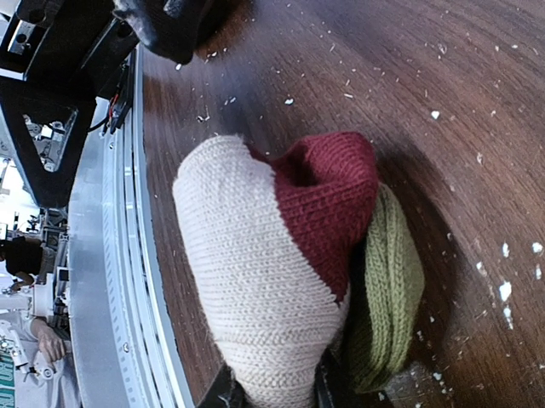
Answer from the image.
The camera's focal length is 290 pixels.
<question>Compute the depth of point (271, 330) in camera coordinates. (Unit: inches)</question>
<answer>Roughly 2.5 in from the viewpoint.</answer>
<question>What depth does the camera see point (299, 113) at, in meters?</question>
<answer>That's 0.130 m.</answer>
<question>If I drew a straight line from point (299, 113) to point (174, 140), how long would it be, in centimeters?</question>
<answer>I get 13.0 cm.</answer>
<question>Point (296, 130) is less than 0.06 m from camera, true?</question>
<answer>No.</answer>
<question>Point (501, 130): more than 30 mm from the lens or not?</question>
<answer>Yes.</answer>
